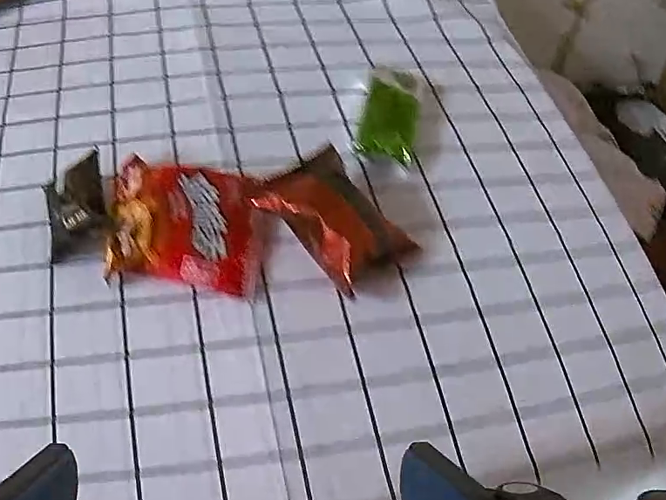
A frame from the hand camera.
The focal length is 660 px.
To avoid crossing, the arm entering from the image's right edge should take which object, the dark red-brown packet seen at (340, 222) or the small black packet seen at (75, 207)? the dark red-brown packet
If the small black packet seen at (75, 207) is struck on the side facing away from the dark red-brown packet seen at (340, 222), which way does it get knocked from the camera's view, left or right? right
